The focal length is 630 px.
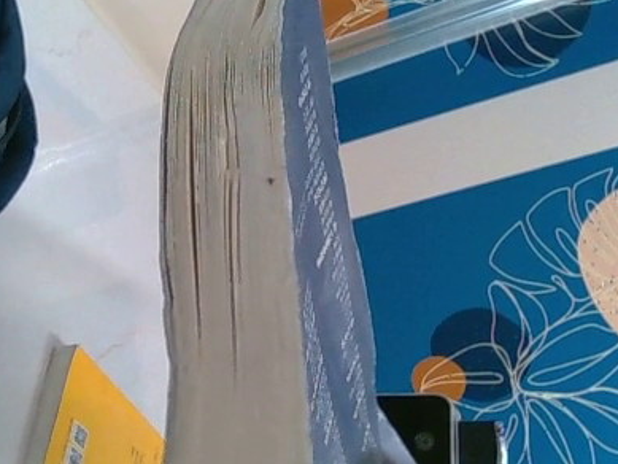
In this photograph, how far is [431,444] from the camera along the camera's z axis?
10.72 inches

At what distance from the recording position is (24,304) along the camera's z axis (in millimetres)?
415

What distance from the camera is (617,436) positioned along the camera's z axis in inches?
26.97

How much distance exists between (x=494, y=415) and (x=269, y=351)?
2.330 ft

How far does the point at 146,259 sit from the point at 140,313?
0.236ft

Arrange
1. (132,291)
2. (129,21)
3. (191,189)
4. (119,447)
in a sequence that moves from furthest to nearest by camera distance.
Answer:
(129,21), (132,291), (119,447), (191,189)

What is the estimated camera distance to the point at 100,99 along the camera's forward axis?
651 mm

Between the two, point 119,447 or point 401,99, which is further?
point 401,99

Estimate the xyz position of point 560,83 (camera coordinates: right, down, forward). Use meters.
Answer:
(0.312, -0.185, 0.840)

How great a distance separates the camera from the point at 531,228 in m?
0.786

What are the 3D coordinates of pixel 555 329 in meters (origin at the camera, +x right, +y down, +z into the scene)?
(0.278, 0.113, 0.738)

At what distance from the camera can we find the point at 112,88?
690mm

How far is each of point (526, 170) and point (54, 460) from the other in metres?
0.650

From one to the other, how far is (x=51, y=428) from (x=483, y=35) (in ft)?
2.462

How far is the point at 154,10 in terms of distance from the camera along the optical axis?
29.86 inches

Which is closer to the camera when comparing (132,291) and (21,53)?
(21,53)

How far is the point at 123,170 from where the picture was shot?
25.75 inches

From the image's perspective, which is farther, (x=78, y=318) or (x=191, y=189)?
(x=78, y=318)

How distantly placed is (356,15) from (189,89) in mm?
816

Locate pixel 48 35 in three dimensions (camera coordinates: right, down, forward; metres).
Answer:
(-0.243, -0.183, 0.573)

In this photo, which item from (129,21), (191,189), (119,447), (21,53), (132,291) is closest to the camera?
(191,189)

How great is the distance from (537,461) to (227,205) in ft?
2.332

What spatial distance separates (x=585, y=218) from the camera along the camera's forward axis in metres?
0.776
